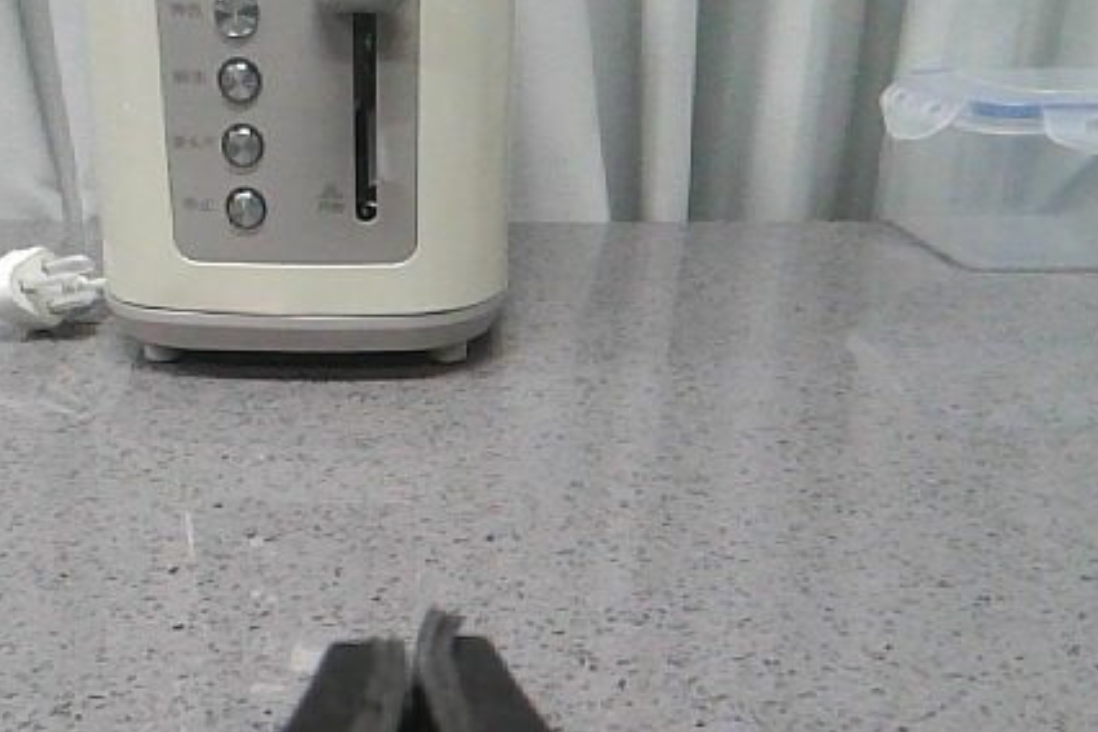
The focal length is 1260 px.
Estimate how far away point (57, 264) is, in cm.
49.3
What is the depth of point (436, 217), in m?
0.427
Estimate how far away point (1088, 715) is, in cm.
26.7
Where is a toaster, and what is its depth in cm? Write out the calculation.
Location: (287, 114)
Endpoints: (93, 106), (505, 120)
Size in pixels = √((505 − 93)² + (120 − 106)²) = 412 px
Physical size ≈ 13.8 cm
Distance from the camera = focal length × physical size ÷ size in pixels = 1260 × 13.8 ÷ 412 = 42.2 cm
